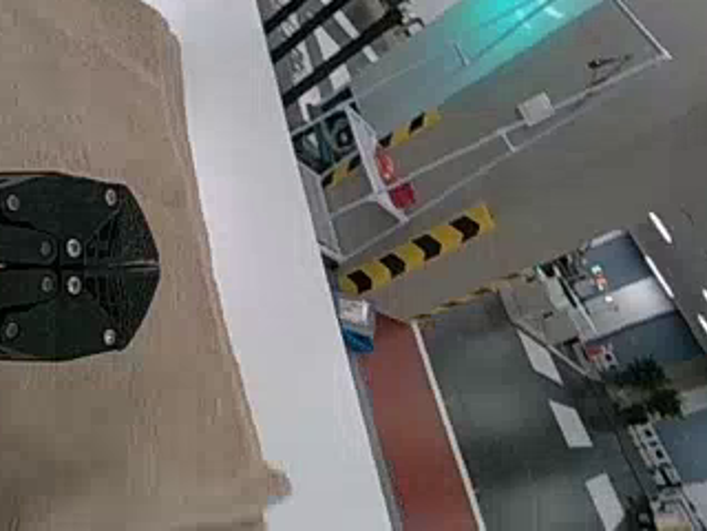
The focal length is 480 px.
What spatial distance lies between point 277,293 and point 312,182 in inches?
85.84

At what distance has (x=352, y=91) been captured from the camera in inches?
106.62

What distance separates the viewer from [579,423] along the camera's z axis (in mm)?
7516

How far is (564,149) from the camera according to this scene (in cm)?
202.9

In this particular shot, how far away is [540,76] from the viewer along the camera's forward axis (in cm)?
218.2

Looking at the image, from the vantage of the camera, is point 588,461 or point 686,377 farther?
point 686,377

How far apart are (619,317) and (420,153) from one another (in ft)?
38.233

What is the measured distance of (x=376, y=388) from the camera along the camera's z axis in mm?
2299

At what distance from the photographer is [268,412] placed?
328 mm

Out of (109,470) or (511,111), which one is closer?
(109,470)

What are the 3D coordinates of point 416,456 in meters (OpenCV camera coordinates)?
(0.299, 0.924, 2.345)

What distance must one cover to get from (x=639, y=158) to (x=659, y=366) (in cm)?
1340.5

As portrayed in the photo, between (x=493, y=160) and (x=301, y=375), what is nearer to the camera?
(x=301, y=375)

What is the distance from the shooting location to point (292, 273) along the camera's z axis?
1.451 ft

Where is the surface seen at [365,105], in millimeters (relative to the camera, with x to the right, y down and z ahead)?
(61, -873, 2615)

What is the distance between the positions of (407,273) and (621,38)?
133.4 cm

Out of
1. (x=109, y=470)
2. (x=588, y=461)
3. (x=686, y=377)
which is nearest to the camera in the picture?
(x=109, y=470)

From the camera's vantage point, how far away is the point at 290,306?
1.356ft

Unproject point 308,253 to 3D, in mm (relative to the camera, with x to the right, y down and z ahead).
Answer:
(-47, -12, 484)

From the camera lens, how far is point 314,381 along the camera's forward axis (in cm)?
39.2

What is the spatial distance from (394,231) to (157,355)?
2.097 meters

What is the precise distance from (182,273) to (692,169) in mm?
2514

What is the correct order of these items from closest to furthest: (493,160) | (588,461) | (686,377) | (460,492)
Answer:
(493,160) < (460,492) < (588,461) < (686,377)
